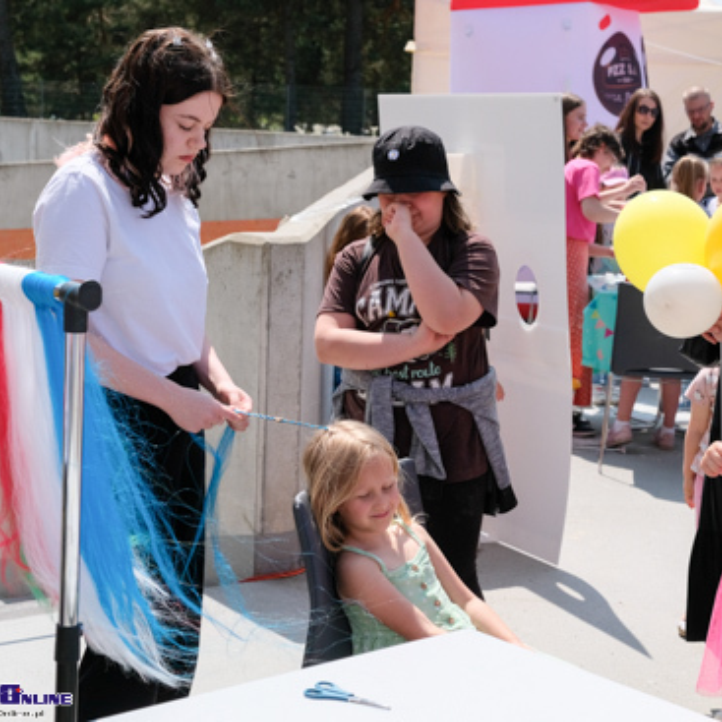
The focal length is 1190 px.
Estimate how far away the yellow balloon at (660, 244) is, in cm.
351.6
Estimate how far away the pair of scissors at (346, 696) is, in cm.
185.4
